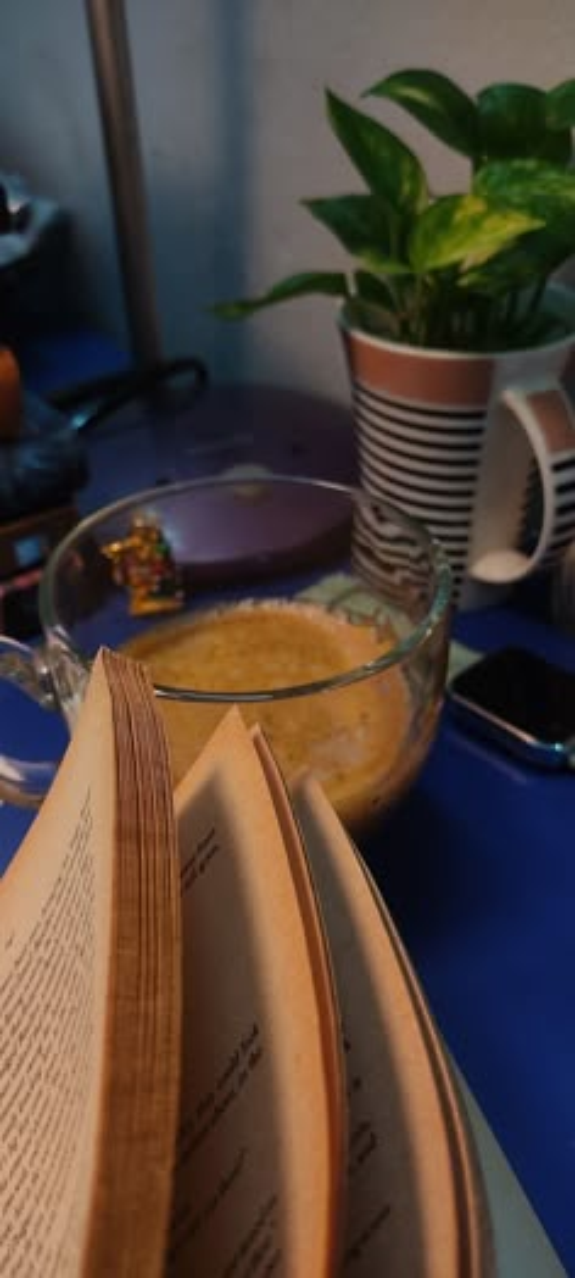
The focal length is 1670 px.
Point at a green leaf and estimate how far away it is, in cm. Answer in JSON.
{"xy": [286, 293], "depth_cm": 52.7}
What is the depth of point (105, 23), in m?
0.643
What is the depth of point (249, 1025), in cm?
32.1
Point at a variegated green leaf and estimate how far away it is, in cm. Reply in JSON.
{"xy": [464, 232], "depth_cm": 47.5}
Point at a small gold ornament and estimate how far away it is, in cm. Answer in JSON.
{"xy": [147, 567], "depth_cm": 56.8}
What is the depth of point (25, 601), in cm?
56.0
